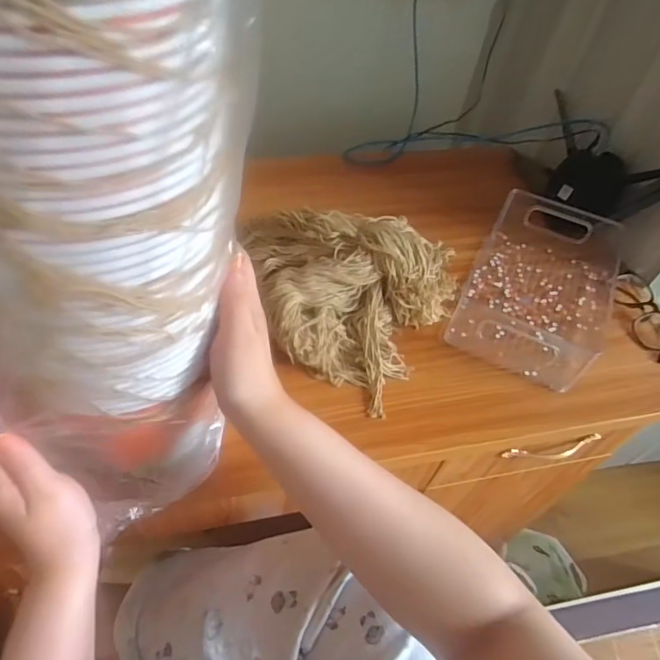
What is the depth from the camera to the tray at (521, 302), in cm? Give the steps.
Edges: (579, 210), (509, 370)
Real size across the line of sight ≈ 22.5 cm
Size in the image = √((579 − 509)² + (370 − 210)²) = 175 px
Focal length ≈ 500 px
Depth = focal length × real size / size in the image = 500 × 22.5 / 175 = 64.3 cm
